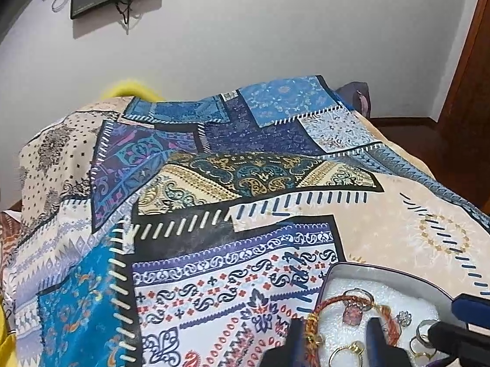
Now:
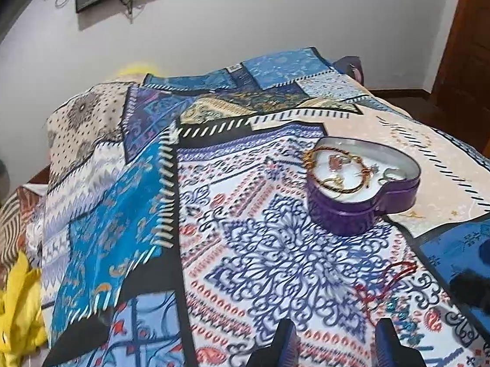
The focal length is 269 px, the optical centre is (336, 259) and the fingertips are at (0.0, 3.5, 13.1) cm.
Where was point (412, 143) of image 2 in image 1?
[447, 245]
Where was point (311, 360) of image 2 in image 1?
out of view
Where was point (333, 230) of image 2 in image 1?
out of view
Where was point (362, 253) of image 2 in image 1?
out of view
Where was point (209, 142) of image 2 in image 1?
[176, 249]
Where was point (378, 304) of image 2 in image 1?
out of view
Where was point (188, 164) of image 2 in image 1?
[148, 290]
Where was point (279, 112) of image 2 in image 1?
[272, 197]
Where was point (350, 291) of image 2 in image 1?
out of view
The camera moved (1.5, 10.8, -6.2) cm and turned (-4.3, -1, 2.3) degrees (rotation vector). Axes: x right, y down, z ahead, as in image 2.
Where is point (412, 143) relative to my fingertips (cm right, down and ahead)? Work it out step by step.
In image 1: (447, 245)
Lens distortion: too large to triangulate
Depth ≈ 29.9 cm
Right of the camera ≈ 9.3 cm
Down from the camera ≈ -14.3 cm
Offset = (right, down, depth) - fingertips = (9.3, -14.3, 29.9) - (0.0, 3.5, 13.1) = (9.3, -17.8, 16.8) cm
Between the fingers? no
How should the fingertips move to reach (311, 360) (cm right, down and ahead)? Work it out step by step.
In image 1: out of view, so can't triangulate
Depth ≈ 12.7 cm
Right of the camera ≈ -1.3 cm
Down from the camera ≈ 5.0 cm
Offset = (right, down, depth) - fingertips = (-1.3, 5.0, 12.7) - (0.0, 3.5, 13.1) = (-1.3, 1.5, -0.4) cm
Between the fingers? maybe
